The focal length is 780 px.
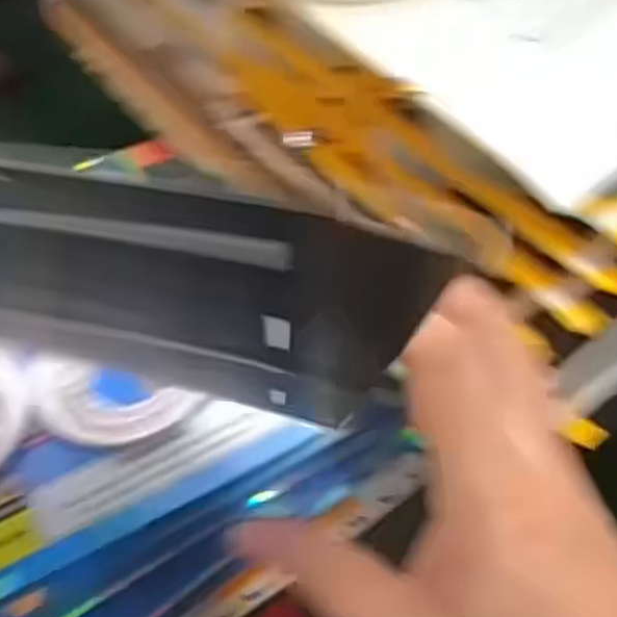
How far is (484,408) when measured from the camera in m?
0.23

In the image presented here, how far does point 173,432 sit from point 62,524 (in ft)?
0.31

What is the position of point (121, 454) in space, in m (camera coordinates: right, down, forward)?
(-0.131, 0.102, 0.553)

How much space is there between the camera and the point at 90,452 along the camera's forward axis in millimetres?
555

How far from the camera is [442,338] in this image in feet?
0.74

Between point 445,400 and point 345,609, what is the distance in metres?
0.08

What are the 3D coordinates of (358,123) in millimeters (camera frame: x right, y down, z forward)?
(29, -106, 441)

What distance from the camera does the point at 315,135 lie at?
47.6 cm

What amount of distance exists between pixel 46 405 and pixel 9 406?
0.03 metres

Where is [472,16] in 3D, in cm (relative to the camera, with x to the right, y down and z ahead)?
(8.6, -15.3, 40.1)

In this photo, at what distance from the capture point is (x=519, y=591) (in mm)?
222

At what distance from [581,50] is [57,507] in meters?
0.43

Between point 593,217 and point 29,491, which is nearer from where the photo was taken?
point 593,217

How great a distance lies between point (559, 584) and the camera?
0.23m

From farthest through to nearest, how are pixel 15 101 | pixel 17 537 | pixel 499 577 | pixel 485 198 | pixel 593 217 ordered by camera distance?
1. pixel 15 101
2. pixel 17 537
3. pixel 485 198
4. pixel 593 217
5. pixel 499 577

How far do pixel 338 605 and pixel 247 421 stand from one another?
0.31m

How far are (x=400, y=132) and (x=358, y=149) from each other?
0.117 ft

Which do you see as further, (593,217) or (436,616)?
(593,217)

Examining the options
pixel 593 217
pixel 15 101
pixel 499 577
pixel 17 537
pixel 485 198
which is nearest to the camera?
pixel 499 577

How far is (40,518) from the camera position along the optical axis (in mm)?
524

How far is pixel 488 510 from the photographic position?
222 mm

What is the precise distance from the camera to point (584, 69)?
0.38 metres

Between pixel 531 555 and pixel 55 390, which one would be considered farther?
pixel 55 390
